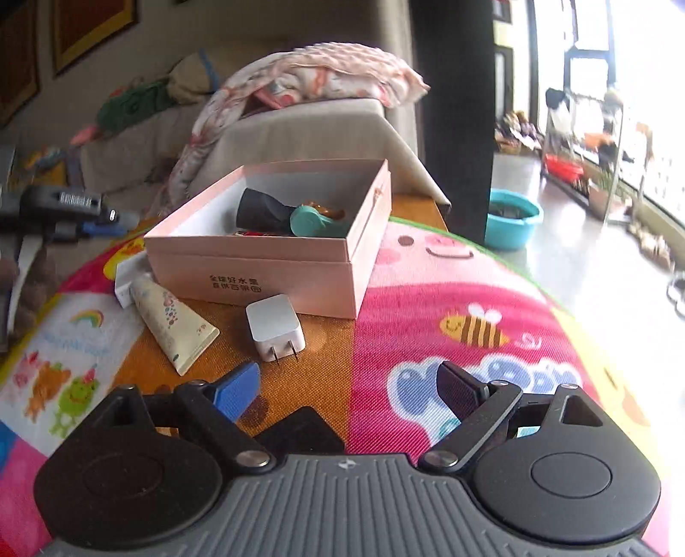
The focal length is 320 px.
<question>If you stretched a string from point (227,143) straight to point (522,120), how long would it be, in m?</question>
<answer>3.353</answer>
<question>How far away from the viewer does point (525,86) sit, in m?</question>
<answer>2.567</answer>
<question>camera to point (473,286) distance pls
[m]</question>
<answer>0.256</answer>
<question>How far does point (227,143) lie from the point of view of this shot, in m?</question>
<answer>0.418</answer>
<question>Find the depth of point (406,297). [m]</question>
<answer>0.251</answer>
